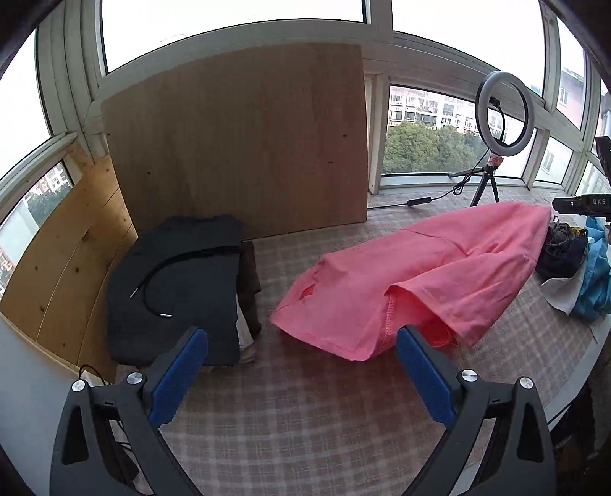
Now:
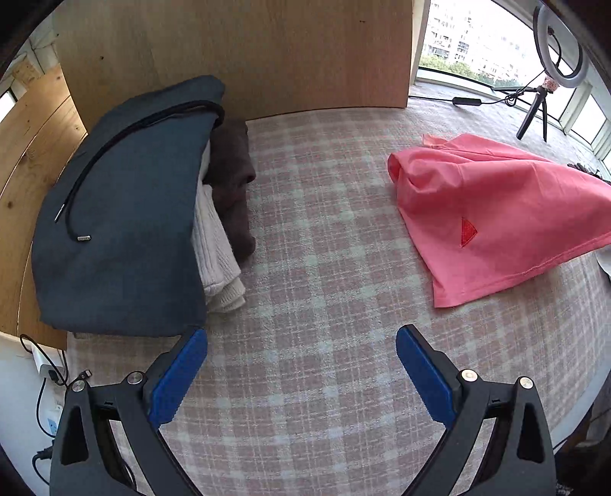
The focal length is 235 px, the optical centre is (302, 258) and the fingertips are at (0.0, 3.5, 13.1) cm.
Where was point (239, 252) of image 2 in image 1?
[252, 331]
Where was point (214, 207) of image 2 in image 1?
[239, 306]
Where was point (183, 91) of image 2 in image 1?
[216, 227]
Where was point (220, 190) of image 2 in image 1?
[241, 295]
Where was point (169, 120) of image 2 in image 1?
[214, 256]
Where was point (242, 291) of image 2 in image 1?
[254, 352]
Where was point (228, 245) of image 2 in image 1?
[247, 327]
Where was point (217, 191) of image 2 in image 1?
[240, 296]
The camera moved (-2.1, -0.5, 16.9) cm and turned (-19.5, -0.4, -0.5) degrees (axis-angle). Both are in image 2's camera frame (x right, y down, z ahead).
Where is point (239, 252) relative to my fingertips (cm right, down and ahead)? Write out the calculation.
Match in image 1: (252, 331)
Lens distortion: too large to triangulate
Depth ~ 19.4 cm
Right of the camera = (x - centre x) * depth / focal length = (239 - 302) * 19.4 / 235 = -5.2 cm
Down from the camera = (y - centre y) * depth / focal length = (252 - 258) * 19.4 / 235 = -0.5 cm
From the fingertips = (right, down, depth) - fingertips = (-5.2, -0.5, 19.4) - (0.0, 3.5, 13.1) = (-5.2, -4.0, 6.3) cm
Would the fingertips close on that exact spot? no
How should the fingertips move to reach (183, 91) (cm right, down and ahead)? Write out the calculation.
Match in image 1: (216, 227)
Lens distortion: too large to triangulate
Depth ~ 17.0 cm
Right of the camera ~ -12.1 cm
Down from the camera ~ -16.9 cm
From the fingertips = (right, down, depth) - fingertips = (-12.1, -16.9, 17.0) - (0.0, 3.5, 13.1) = (-12.1, -20.4, 3.9) cm
Would the fingertips close on that exact spot? no
